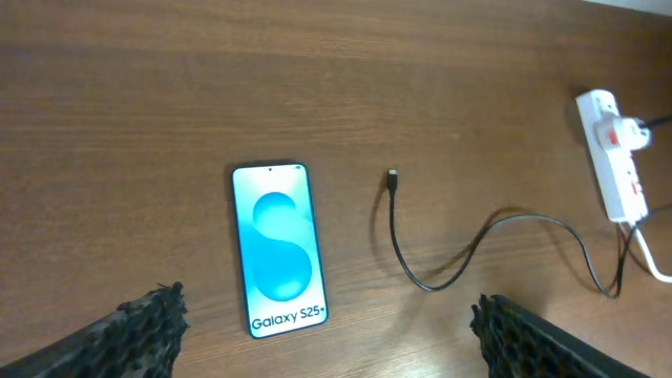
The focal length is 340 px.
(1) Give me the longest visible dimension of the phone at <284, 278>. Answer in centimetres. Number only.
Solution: 15.7
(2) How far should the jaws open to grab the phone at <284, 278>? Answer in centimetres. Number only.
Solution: 7.4
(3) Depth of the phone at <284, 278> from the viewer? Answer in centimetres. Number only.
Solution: 32.0
